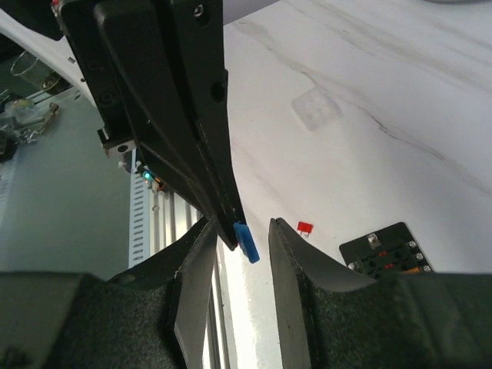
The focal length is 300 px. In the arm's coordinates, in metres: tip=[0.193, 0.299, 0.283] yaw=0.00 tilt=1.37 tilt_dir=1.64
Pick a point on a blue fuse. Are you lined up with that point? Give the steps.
Blue fuse: pixel (243, 234)
Where the gripper would land if lowered vertically: (240, 227)
Gap right in the image ≈ 0.001 m
Gap up in the image ≈ -0.004 m
Image right, in the arm's axes = (cos(yaw), sin(yaw)) = (cos(0.00), sin(0.00)) = (1.000, 0.000)
Image up, in the arm's axes = (-sin(yaw), cos(yaw)) = (0.000, 1.000)
Move = gap right × image right + gap up × image up = 0.001 × (1.000, 0.000) + (-0.004) × (0.000, 1.000) = (0.001, -0.004) m
Goal = tip + move = (0.193, 0.299) + (0.001, -0.004) = (0.194, 0.295) m
Length of the move = √(0.001² + (-0.004)²) = 0.004 m
Lined up (within 0.02 m)? 0.004 < 0.02, so yes
